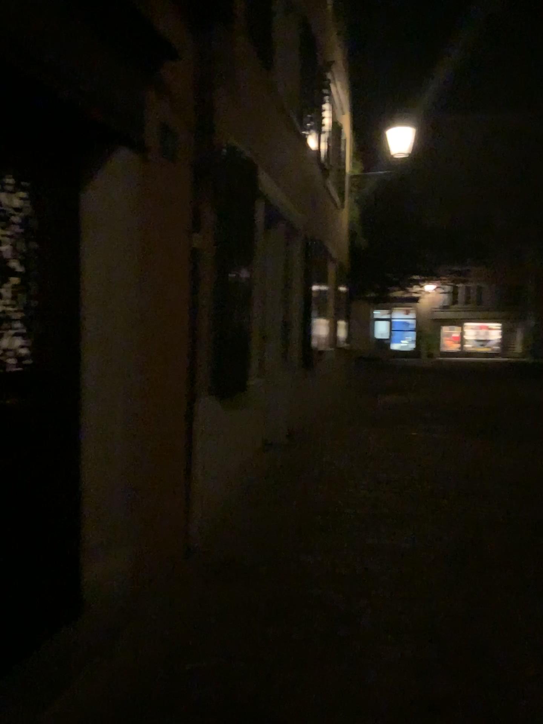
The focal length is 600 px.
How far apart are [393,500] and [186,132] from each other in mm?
2872

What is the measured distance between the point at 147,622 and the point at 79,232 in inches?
65.9

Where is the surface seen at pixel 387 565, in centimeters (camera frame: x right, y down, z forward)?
(64, 115, 328)

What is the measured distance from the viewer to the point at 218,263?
11.4ft

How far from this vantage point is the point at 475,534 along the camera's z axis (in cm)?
376

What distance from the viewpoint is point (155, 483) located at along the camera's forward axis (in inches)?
110

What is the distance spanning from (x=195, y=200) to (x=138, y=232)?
2.14ft

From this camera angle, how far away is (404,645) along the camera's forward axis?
2510mm

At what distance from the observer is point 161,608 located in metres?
2.71

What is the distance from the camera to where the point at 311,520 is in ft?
13.0

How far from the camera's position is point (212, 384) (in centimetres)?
350

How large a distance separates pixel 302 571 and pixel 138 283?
1.72m

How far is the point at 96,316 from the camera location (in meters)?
2.57

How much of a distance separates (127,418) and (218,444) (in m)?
1.16

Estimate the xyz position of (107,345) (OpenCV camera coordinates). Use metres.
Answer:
(-0.70, -0.04, 2.59)

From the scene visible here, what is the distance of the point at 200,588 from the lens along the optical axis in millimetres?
2945

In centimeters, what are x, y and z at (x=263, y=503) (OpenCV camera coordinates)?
(-5, 105, 425)
